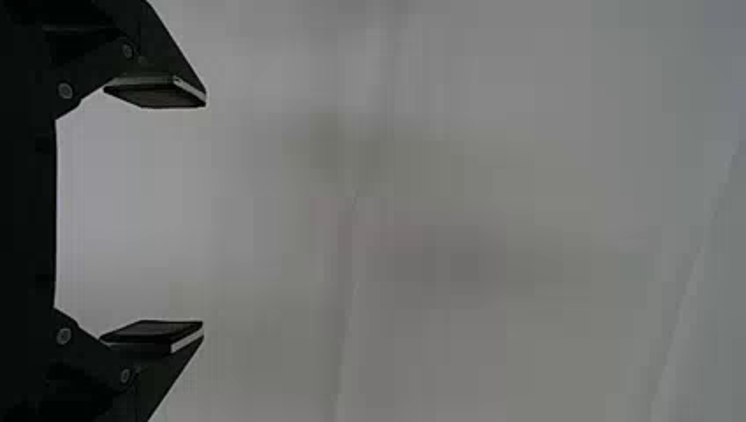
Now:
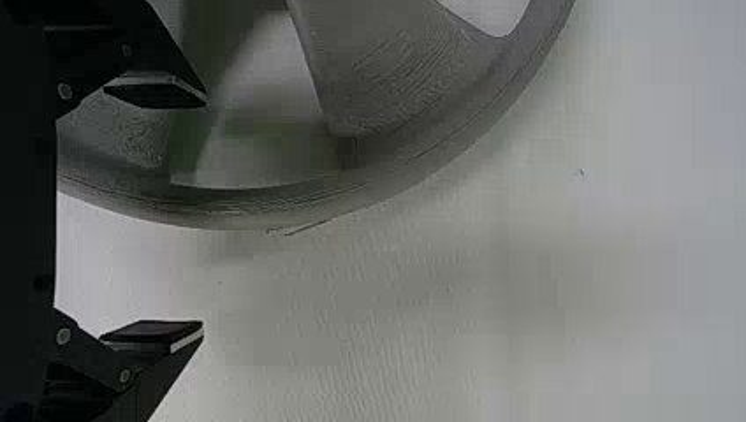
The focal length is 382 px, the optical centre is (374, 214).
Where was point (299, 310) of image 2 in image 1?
[229, 20]
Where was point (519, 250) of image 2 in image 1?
[410, 23]
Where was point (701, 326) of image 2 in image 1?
[529, 123]
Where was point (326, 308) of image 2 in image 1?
[250, 24]
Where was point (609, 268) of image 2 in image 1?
[475, 58]
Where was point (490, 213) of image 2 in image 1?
out of view
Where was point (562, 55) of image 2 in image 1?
out of view
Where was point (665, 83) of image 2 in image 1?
out of view
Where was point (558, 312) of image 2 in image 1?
[427, 80]
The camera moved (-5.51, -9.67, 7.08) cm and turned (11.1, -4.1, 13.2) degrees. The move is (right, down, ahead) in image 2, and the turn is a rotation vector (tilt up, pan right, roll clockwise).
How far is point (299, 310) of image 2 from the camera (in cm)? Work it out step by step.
Match in image 1: (229, 20)
Lens distortion: small
With the camera's turn undone = (229, 20) rotated by (-11.1, 4.1, -13.2) degrees = (239, 140)
Shift in y = 140 − 310 = -170 px
Pixels from centre = 140 − 214 = -74 px
Depth = (focal length × move down − pixels from centre × move ahead) ÷ shift = (382 × (-9.67) − (-74) × 7.08) ÷ (-170) = (-3693.94 − (-523.92)) ÷ (-170) = -3170.02 ÷ (-170) = 18.6 cm
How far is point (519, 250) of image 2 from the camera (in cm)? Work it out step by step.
Match in image 1: (410, 23)
Lens distortion: small
With the camera's turn undone = (410, 23) rotated by (-11.1, 4.1, -13.2) degrees = (400, 101)
Shift in y = 101 − 250 = -149 px
Pixels from centre = 101 − 214 = -113 px
Depth = (focal length × move down − pixels from centre × move ahead) ÷ shift = (382 × (-9.67) − (-113) × 7.08) ÷ (-149) = (-3693.94 − (-800.04)) ÷ (-149) = -2893.9 ÷ (-149) = 19.4 cm
